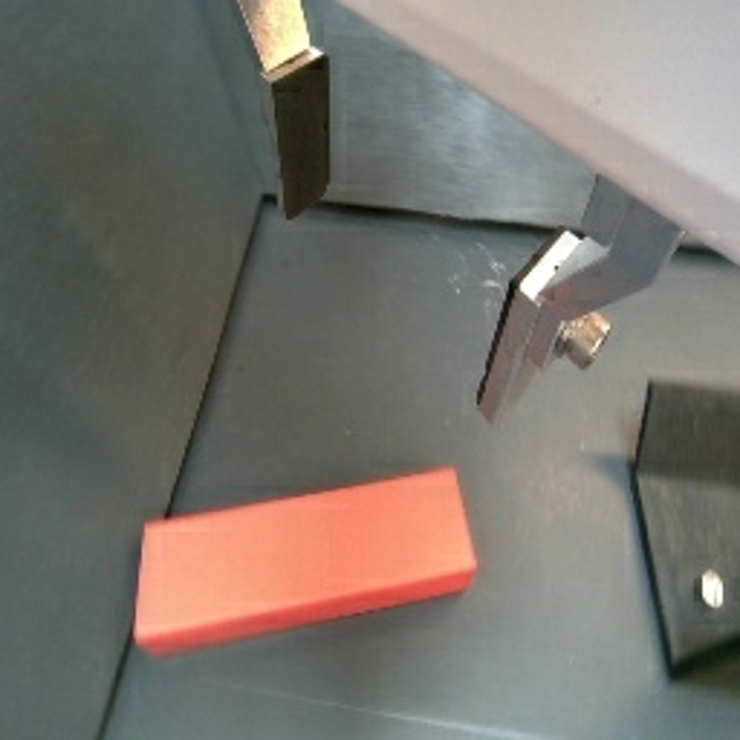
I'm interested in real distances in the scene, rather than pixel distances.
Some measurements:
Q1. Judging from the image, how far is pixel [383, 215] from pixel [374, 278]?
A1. around 5.2 cm

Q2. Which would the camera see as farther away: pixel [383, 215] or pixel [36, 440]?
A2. pixel [383, 215]

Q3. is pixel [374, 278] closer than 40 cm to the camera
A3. yes

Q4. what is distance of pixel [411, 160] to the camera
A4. around 33.6 cm

